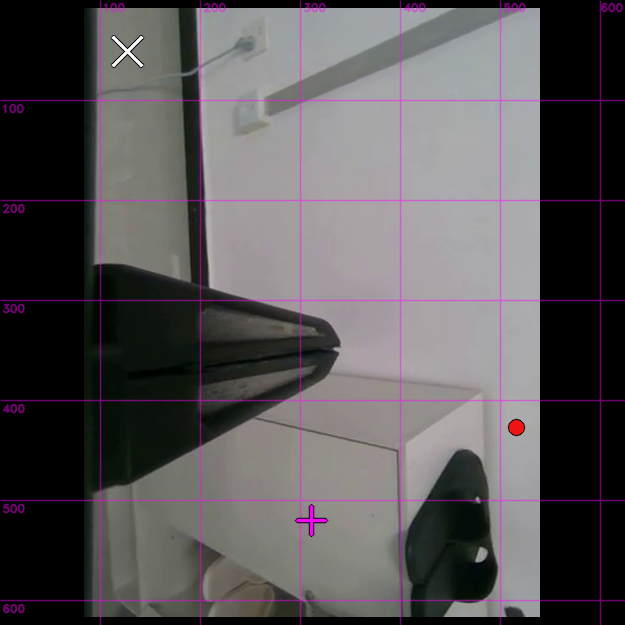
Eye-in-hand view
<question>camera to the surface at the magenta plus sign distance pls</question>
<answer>Close to 485 mm.</answer>
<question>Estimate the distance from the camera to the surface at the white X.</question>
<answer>Looks like 882 mm.</answer>
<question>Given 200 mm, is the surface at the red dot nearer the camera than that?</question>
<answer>no</answer>
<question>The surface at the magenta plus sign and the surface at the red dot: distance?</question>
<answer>Around 321 mm, point to point.</answer>
